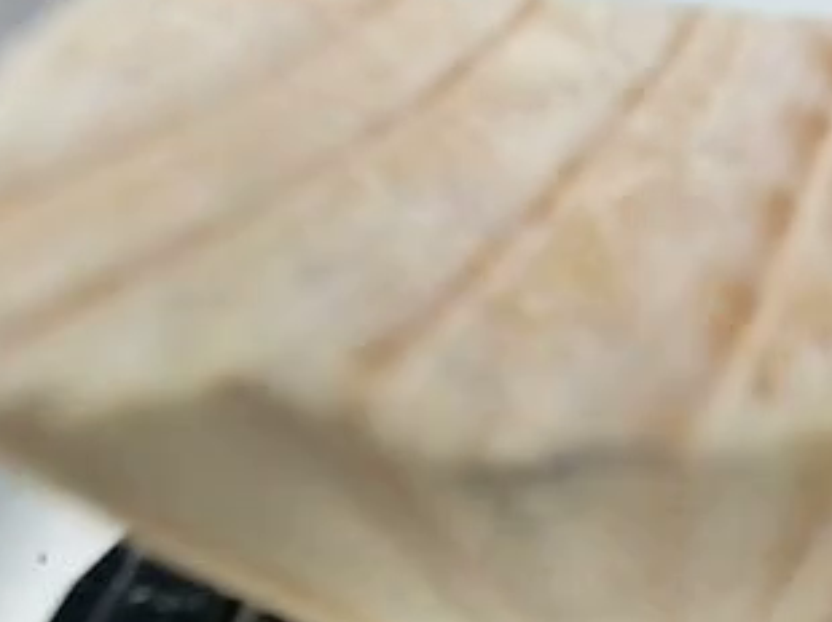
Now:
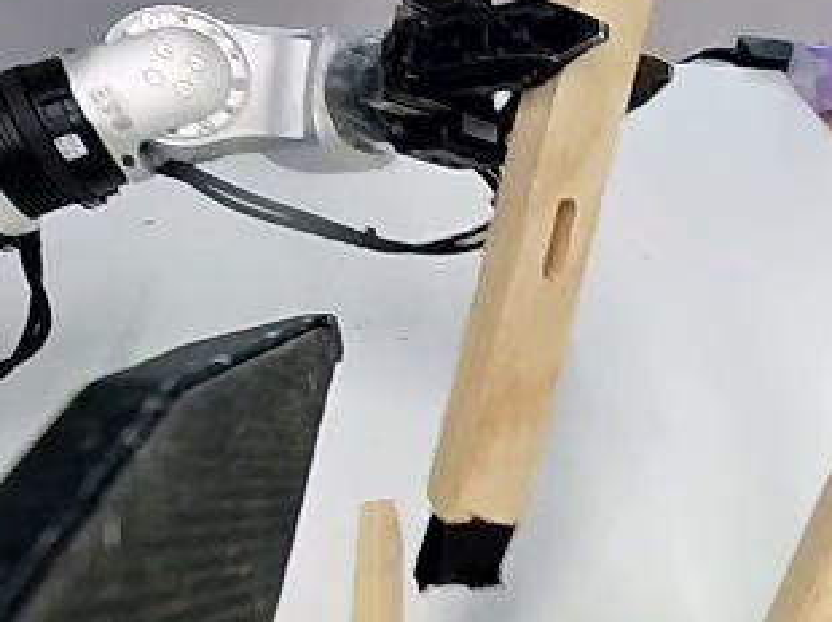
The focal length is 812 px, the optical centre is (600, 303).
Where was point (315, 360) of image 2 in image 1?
on the gripper
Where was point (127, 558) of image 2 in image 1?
on the gripper
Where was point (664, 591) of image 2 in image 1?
out of view
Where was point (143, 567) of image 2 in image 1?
on the gripper
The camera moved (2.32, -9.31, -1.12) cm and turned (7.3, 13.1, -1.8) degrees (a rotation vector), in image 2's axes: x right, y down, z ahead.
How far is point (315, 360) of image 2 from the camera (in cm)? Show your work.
In image 1: it moves with the camera, so can't triangulate
Estimated depth ≈ 9.4 cm
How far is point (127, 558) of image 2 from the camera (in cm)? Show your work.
In image 1: it moves with the camera, so can't triangulate
Estimated depth ≈ 6.0 cm
